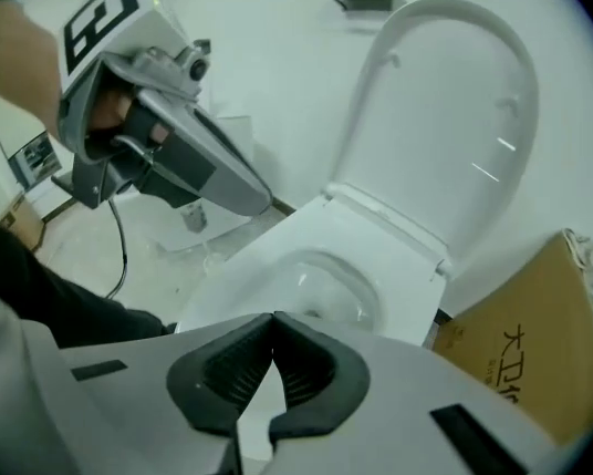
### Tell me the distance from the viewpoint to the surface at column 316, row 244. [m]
0.371 metres

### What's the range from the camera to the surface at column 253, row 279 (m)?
0.313 metres

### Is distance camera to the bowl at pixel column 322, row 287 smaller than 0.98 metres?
Yep

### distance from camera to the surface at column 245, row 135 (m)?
0.622 metres

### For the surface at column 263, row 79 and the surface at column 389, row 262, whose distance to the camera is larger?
The surface at column 263, row 79

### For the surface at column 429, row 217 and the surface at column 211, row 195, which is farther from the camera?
The surface at column 429, row 217

